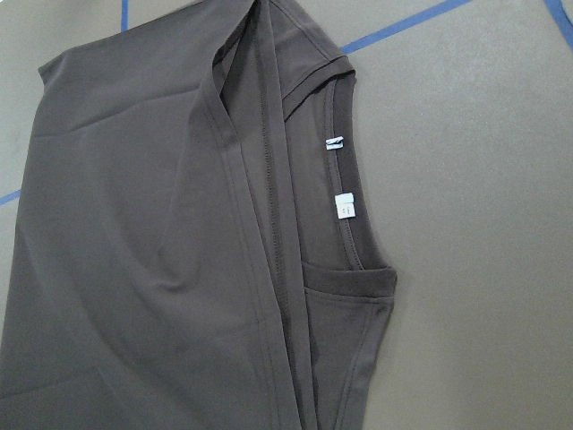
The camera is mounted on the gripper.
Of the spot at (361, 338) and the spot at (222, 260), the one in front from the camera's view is the spot at (361, 338).
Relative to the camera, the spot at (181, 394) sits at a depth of thirty-one centimetres.
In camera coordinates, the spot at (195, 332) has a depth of thirty-two centimetres.
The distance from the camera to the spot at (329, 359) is twenty-seven centimetres.
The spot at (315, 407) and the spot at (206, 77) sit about thirty-one centimetres from each other.
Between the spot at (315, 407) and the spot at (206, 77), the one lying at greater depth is the spot at (206, 77).
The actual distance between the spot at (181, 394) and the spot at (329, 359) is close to twelve centimetres.
